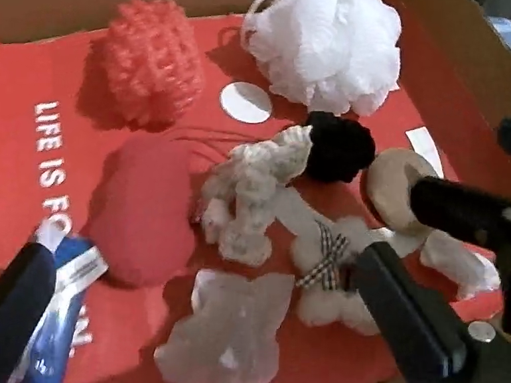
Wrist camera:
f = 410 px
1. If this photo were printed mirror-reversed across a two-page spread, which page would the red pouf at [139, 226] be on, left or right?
Right.
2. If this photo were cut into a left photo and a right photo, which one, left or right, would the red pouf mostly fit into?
Left.
